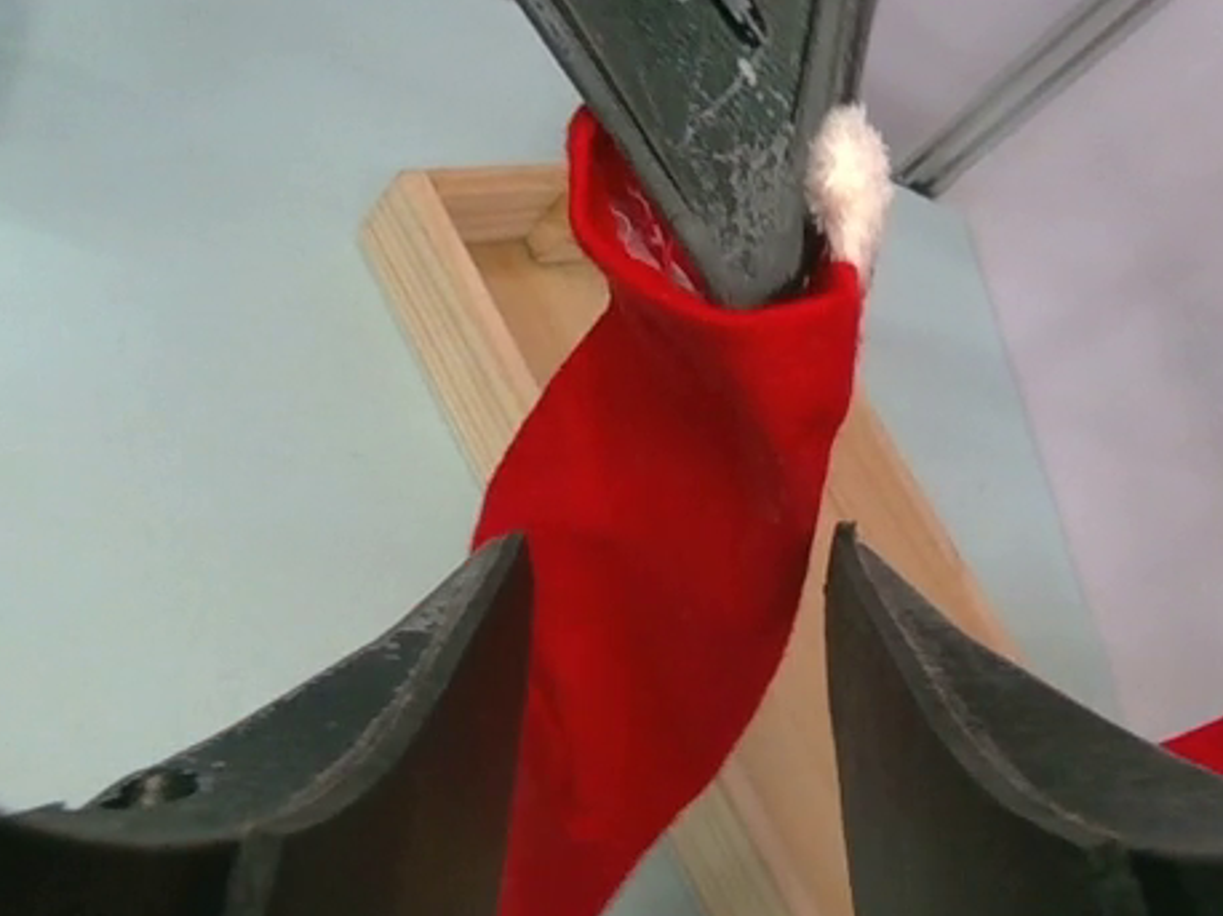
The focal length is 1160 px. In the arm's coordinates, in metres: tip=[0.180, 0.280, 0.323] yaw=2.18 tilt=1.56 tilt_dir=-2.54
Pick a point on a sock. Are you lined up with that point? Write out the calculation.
Sock: at (658, 484)
Spot straight below the gripper: (671, 566)
Offset right in the image ≈ -0.005 m
Offset up in the image ≈ 0.009 m
Image right, in the arm's axes = (cos(yaw), sin(yaw)) = (cos(2.18), sin(2.18)) = (-0.572, 0.820)
Image up, in the arm's axes = (-sin(yaw), cos(yaw)) = (-0.820, -0.572)
Move = offset right · image right + offset up · image up = -0.005 · (-0.572, 0.820) + 0.009 · (-0.820, -0.572) = (-0.005, -0.009) m
New position = tip + move = (0.180, 0.280) + (-0.005, -0.009) = (0.175, 0.271) m
Length of the move = √((-0.005)² + (-0.009)²) = 0.010 m
Lined up (within 0.02 m)? 0.010 < 0.02, so yes
